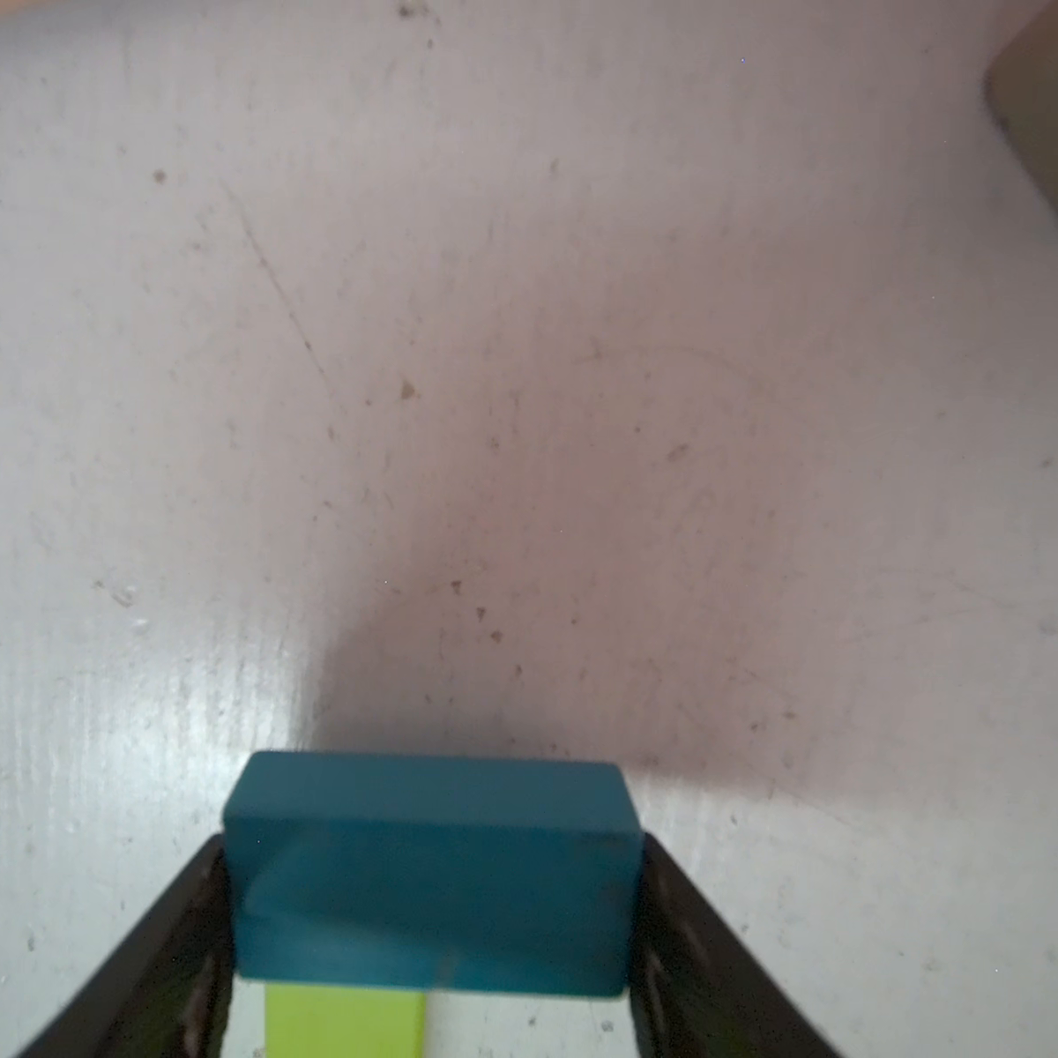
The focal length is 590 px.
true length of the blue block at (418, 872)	5.8 centimeters
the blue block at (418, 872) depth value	8.4 centimeters
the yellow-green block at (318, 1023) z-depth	11.0 centimeters
